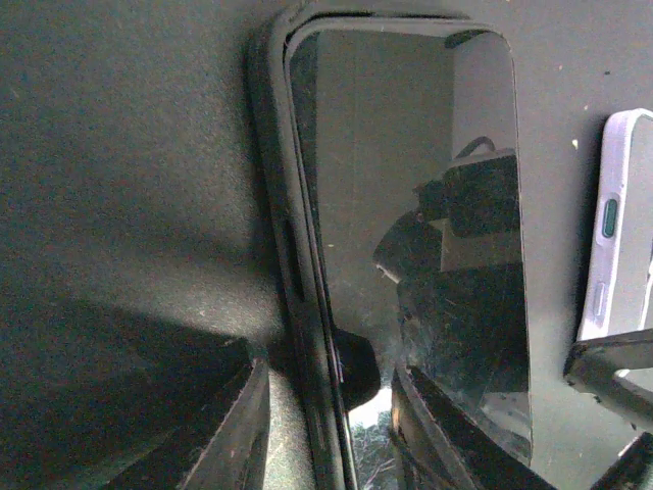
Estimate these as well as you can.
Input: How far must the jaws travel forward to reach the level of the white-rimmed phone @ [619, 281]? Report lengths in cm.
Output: 11.4 cm
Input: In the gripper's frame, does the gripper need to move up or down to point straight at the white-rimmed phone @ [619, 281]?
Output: Down
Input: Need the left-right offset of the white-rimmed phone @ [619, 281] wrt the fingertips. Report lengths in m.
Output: Right by 0.154 m
